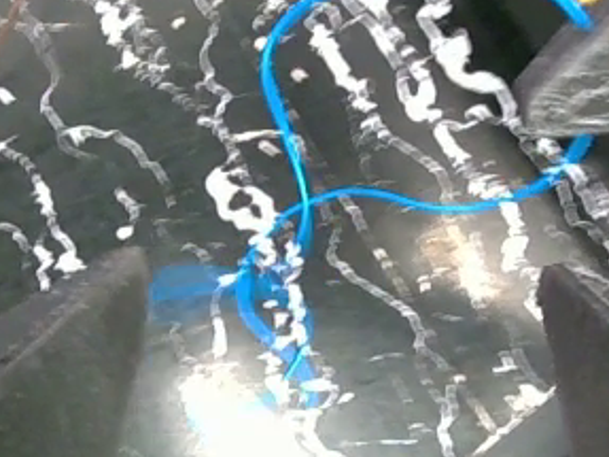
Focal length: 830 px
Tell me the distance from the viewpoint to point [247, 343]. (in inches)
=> 17.0 inches
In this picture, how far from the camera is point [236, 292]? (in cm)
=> 43.7 centimetres
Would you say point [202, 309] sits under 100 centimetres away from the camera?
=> Yes
